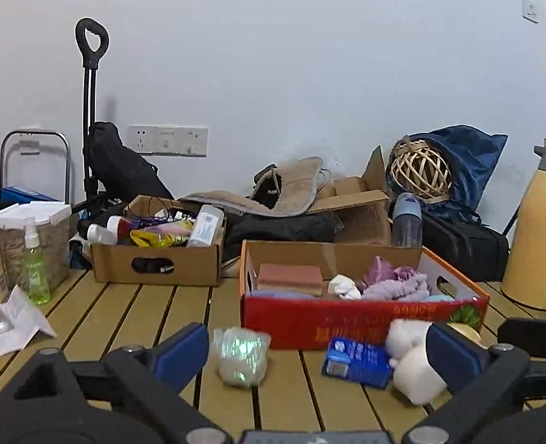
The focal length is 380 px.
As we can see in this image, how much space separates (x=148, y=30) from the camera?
104.6 cm

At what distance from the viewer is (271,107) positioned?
44.69 inches

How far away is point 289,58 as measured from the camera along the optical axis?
1102 mm

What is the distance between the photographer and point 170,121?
1.124 metres

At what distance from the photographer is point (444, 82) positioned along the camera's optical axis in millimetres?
1145

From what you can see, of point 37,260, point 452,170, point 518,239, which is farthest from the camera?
point 452,170

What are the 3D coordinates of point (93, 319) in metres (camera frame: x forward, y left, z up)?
(0.476, 0.252, -0.131)

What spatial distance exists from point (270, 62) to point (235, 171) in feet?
1.172

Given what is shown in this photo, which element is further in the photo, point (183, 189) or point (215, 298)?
point (183, 189)

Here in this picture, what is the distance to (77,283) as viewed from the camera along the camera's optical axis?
1.892ft

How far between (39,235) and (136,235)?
17.1 cm

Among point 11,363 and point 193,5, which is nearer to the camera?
point 11,363

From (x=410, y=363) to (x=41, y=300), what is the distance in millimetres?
516

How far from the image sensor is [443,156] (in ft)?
3.398

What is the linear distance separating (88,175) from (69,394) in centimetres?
93.8

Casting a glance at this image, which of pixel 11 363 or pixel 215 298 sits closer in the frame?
pixel 11 363

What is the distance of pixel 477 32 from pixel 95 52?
49.04 inches

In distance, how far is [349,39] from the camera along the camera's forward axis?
1097 millimetres

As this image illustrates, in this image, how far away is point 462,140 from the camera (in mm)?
1037

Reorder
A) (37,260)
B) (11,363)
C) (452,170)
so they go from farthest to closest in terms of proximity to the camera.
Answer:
(452,170) → (37,260) → (11,363)

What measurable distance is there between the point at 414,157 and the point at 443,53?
1.392ft

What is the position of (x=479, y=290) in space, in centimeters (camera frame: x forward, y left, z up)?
(46.6, -28.3, -9.4)

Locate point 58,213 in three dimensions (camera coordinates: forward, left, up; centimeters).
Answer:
(54.2, 34.5, 1.6)
